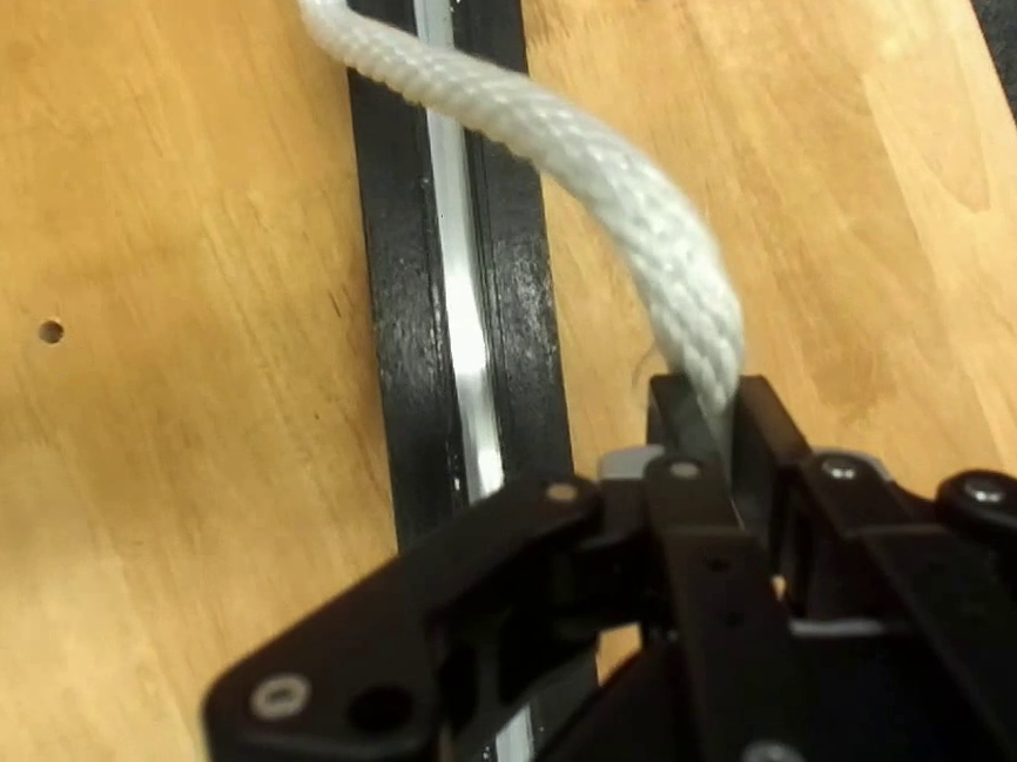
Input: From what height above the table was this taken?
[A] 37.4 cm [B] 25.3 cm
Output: A
